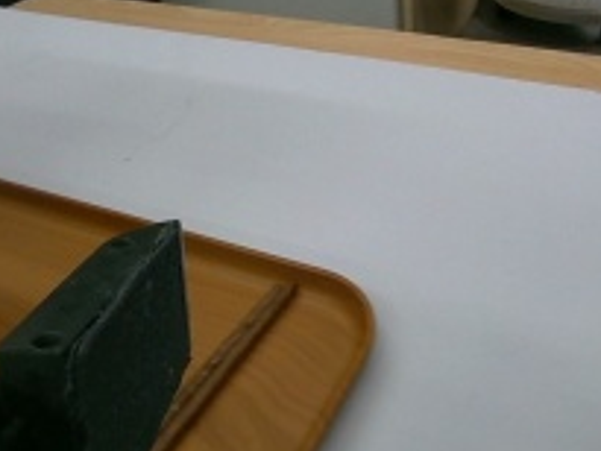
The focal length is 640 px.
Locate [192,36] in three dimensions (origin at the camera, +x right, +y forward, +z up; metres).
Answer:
(-0.086, 0.521, 0.153)

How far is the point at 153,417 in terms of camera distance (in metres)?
0.09

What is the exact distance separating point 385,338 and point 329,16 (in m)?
1.46

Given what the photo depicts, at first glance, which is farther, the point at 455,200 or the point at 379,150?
the point at 379,150

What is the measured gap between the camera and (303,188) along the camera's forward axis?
0.34m

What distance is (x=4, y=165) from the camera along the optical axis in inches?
15.60

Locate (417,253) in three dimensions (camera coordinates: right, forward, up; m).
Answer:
(0.054, 0.289, -0.013)

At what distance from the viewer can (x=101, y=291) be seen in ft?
0.26

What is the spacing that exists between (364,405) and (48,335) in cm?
17.7

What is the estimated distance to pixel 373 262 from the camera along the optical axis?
288 mm

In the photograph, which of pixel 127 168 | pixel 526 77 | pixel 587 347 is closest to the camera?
pixel 587 347

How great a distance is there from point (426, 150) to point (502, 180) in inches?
1.92

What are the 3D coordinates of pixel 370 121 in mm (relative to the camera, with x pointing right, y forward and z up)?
(43, 384, 63)

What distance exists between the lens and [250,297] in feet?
0.91

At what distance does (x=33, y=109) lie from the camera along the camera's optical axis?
0.45 m

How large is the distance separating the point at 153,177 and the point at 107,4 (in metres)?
0.36

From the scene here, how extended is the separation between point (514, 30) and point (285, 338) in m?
1.77

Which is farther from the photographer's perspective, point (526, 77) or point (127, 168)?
point (526, 77)

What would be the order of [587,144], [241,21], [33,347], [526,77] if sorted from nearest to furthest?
[33,347]
[587,144]
[526,77]
[241,21]

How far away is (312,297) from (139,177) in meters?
0.15

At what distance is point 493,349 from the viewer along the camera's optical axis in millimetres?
242

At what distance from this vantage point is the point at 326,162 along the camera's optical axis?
356 millimetres

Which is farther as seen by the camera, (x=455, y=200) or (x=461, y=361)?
(x=455, y=200)
